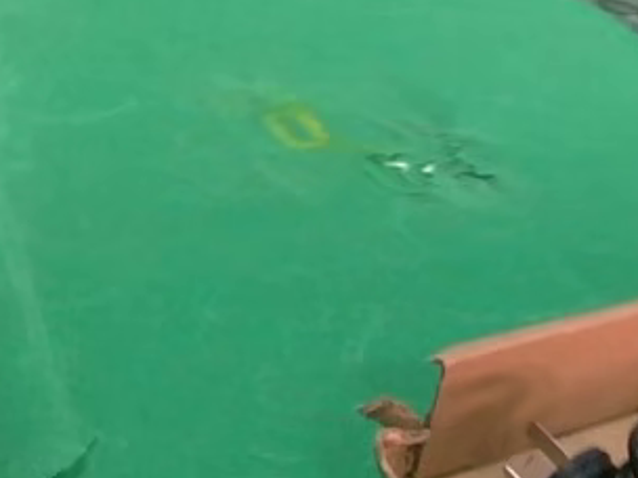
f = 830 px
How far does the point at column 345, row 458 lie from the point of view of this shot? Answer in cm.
Approx. 28.7 cm.
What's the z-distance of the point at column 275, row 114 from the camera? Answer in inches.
Approx. 18.6 in.
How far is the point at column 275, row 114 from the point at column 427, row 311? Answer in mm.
Approx. 169 mm.
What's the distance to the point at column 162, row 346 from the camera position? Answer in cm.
Approx. 31.2 cm.
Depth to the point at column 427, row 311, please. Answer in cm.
Approx. 36.0 cm.
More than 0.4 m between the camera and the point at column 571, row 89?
Yes.
